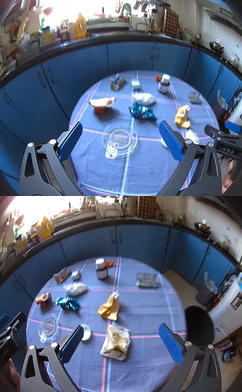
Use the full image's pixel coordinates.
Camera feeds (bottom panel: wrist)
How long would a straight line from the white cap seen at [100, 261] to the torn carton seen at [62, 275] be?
roughly 7.5 in
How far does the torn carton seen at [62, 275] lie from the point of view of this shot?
I'd estimate 13.2 in.
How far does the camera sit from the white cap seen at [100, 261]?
11.4 in, roughly.
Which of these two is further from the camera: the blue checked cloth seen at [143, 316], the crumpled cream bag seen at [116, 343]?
The blue checked cloth is further.
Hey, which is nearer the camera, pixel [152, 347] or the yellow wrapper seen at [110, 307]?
Pixel [152, 347] is nearer the lens.
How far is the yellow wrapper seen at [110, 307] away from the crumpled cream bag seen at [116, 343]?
I'd say 4.0 in.
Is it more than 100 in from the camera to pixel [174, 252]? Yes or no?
No
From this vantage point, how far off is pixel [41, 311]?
It's roughly 9.8 in from the lens.
